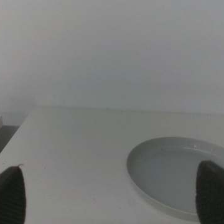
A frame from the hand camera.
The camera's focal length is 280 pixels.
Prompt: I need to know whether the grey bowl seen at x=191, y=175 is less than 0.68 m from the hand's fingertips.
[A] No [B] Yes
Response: B

